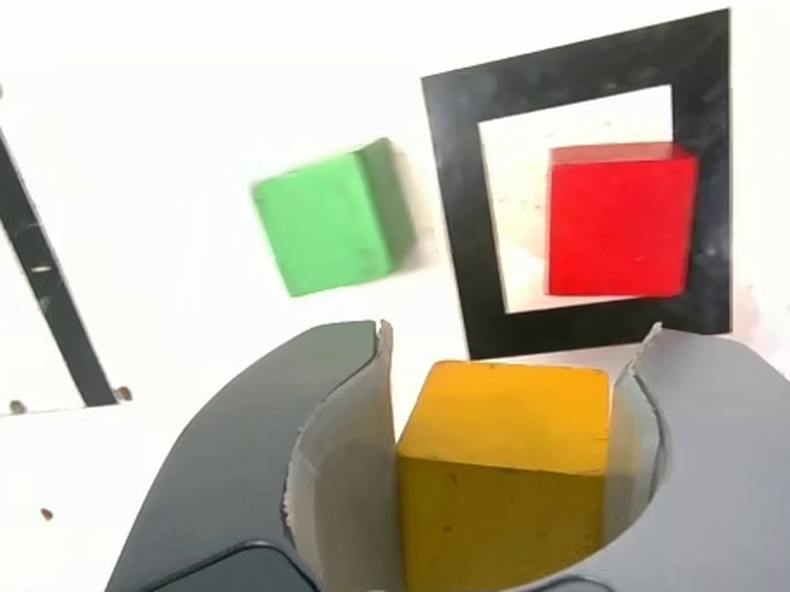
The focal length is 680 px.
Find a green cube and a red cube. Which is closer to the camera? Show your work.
Green cube: at (333, 214), depth ≈ 21.6 cm
Red cube: at (621, 197), depth ≈ 19.4 cm
Compare the depths: 19.4 < 21.6
Closer to the camera: red cube
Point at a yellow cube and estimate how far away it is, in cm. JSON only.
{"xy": [528, 491], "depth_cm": 11.4}
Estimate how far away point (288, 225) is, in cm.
22.1
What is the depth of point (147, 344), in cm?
30.3
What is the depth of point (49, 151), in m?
0.270
